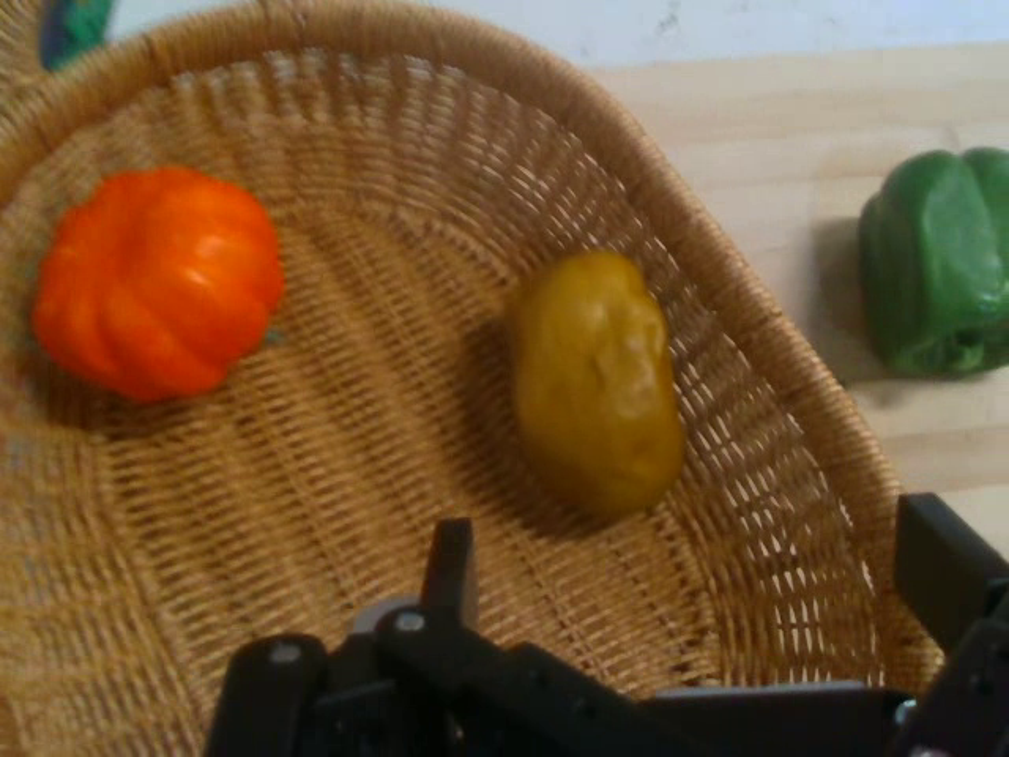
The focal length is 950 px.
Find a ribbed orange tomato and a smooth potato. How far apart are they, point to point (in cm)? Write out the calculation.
Ribbed orange tomato: pixel (153, 281), depth ≈ 30.7 cm
Smooth potato: pixel (598, 385), depth ≈ 31.3 cm
Gap in the image plane ≈ 14.7 cm
Depth gap = 31.3 − 30.7 = 0.6 cm
Straight-line distance = √(gap in the image plane² + depth gap²) = √(14.7² + 0.6²) = 14.7 cm
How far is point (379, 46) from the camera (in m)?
0.369
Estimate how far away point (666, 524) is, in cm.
35.2
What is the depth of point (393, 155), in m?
0.396
